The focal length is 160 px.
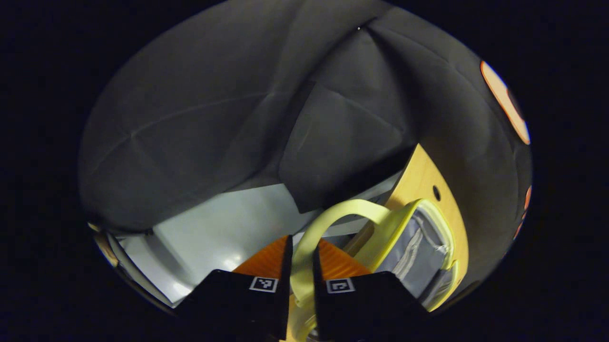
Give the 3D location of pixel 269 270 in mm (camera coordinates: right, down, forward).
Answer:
(-24, 76, 84)

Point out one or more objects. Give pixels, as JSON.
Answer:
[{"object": "suitcase", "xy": [418, 247]}]

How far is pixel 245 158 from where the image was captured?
56.6cm

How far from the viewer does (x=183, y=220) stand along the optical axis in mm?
572

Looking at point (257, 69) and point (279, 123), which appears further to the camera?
point (279, 123)

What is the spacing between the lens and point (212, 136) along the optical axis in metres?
0.385

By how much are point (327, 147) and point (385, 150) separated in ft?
0.780

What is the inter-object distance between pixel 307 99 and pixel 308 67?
0.153 metres

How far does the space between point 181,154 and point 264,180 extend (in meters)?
0.471

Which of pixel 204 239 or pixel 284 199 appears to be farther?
pixel 284 199

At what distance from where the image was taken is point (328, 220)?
143 mm

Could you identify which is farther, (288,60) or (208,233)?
(208,233)

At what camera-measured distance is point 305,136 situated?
0.603 meters

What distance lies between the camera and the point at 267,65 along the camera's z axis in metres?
0.279

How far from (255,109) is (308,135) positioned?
0.260 meters

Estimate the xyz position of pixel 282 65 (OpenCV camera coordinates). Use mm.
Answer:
(-56, -324, 298)

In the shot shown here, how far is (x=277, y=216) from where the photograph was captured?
0.757 meters

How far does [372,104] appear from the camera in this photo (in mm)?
424
